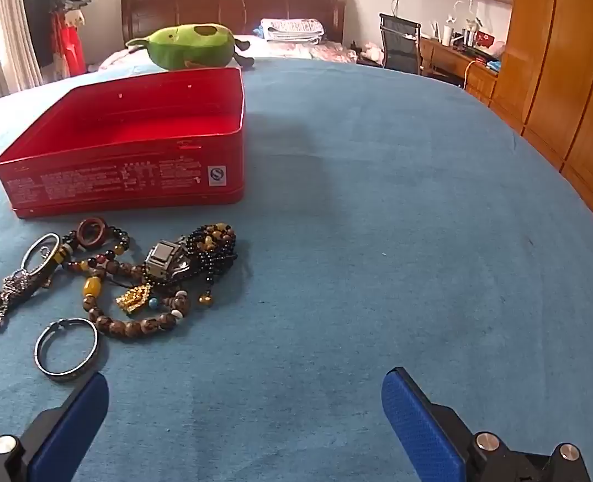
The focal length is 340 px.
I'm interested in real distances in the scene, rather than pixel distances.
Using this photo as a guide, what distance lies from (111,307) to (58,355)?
0.175ft

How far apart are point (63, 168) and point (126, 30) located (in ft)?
9.51

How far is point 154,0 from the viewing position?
2.13m

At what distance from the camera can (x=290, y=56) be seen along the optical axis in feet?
6.83

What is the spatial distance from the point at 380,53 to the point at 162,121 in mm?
2607

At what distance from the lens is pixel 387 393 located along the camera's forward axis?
0.345 feet

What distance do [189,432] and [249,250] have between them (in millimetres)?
147

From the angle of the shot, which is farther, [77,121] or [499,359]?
[77,121]

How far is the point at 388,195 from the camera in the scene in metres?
0.35

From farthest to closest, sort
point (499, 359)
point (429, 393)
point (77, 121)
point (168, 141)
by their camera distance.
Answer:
point (77, 121) > point (168, 141) > point (499, 359) > point (429, 393)

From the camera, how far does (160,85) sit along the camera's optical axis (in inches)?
16.59

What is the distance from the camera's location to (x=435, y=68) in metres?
2.16

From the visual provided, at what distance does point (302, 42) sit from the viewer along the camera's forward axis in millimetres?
2194

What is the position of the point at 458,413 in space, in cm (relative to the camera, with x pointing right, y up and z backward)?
(10.9, -10.6, -18.1)

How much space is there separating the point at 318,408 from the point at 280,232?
15.0 centimetres

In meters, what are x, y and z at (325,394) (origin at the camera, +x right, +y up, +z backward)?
(0.019, -0.089, -0.185)

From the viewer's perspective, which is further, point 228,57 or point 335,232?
point 228,57

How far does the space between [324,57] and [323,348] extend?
2.42 m

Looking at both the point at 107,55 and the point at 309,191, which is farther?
the point at 107,55

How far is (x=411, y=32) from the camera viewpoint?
6.053ft

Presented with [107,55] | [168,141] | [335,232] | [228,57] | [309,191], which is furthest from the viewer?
[107,55]

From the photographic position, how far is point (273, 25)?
2.18 metres

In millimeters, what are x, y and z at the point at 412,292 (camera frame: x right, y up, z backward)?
(91, -38, -252)
